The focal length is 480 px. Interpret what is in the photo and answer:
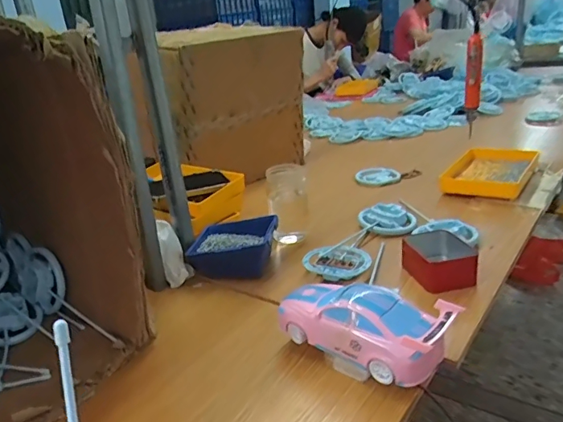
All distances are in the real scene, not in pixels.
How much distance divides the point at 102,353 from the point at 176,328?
0.116 meters

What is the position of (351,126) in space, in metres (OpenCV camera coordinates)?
(0.211, -0.260, 1.483)

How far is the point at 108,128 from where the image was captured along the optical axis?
52.5cm

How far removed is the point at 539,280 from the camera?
184.0 cm

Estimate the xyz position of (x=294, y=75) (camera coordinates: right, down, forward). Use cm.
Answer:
(2.9, -31.9, 112.0)

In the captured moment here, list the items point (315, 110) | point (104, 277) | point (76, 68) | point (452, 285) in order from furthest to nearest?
point (315, 110) → point (452, 285) → point (104, 277) → point (76, 68)

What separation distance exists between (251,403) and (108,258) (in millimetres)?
261

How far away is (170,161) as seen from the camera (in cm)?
73.4

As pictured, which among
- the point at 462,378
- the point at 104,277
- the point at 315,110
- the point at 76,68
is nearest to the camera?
the point at 76,68

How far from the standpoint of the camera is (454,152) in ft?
4.291

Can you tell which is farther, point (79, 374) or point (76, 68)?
point (79, 374)

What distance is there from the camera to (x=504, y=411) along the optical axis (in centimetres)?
139.7

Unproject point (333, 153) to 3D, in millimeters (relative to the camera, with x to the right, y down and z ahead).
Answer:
(148, -168, 1394)

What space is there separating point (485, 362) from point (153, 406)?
1.288 metres

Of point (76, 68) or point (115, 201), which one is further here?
point (115, 201)

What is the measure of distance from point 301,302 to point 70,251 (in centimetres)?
34.8

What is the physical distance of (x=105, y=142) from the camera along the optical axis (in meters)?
0.533

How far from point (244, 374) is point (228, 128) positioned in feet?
2.059

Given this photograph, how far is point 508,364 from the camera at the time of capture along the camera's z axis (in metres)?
1.520

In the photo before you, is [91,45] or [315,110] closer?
[91,45]

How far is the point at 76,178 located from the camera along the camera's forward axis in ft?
1.995

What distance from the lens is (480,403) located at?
141.7 centimetres

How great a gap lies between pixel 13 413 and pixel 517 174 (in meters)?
0.949
